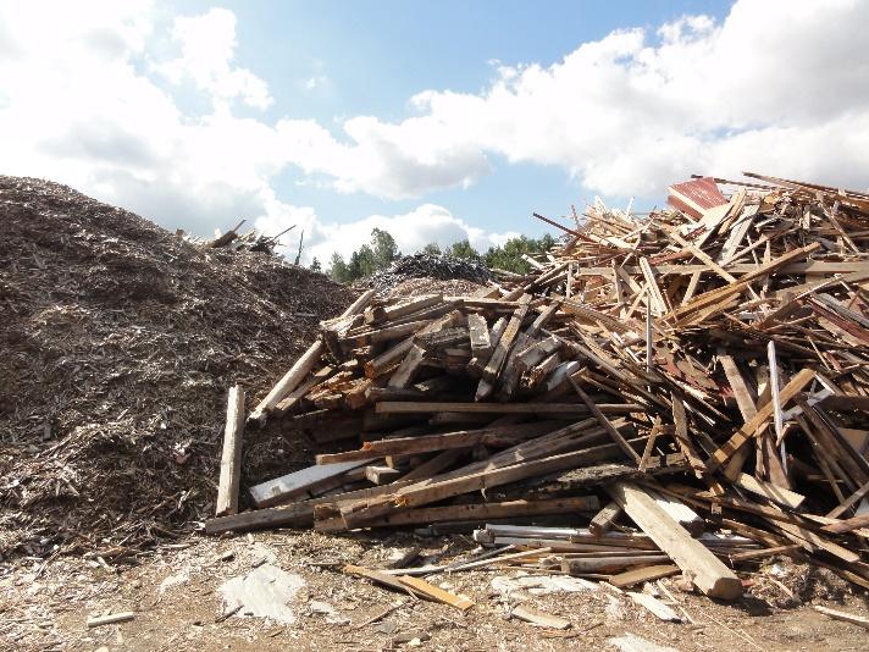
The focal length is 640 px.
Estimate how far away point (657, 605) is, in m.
4.250
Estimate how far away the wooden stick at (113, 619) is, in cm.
396.8
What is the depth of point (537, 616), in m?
4.086
